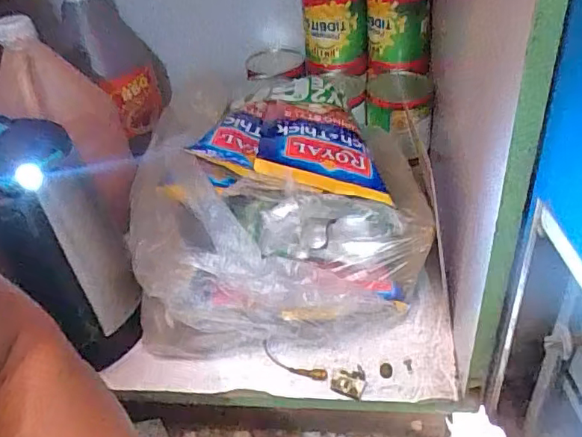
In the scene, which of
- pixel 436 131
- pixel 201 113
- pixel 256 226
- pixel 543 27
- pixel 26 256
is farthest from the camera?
pixel 436 131

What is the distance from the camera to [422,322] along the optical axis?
58.9cm

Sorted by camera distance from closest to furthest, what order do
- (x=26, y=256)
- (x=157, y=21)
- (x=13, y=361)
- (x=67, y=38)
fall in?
(x=13, y=361)
(x=26, y=256)
(x=67, y=38)
(x=157, y=21)

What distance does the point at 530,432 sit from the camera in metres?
0.474

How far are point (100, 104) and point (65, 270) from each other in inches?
10.63

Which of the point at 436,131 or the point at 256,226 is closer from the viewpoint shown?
the point at 256,226

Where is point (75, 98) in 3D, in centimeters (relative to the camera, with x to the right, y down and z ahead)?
(-26.8, -15.0, 68.4)

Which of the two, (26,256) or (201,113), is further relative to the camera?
(201,113)

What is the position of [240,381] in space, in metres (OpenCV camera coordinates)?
(-0.052, 0.168, 0.564)

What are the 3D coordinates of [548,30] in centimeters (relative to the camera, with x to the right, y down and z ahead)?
(14.0, -10.3, 27.9)

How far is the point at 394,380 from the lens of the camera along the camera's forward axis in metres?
0.538

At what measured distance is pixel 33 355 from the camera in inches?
13.12

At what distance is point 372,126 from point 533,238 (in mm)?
422

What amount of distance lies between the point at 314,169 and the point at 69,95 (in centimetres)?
33.5

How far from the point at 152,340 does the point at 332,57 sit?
51.3 centimetres

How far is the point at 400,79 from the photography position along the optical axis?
0.835m

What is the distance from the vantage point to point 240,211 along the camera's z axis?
566 millimetres

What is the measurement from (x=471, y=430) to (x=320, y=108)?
42.2cm

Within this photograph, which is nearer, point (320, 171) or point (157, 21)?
point (320, 171)

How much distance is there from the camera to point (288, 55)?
93.6 centimetres

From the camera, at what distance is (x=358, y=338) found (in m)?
0.571

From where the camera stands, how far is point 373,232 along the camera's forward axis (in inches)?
22.12

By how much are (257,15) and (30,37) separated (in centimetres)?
47.6
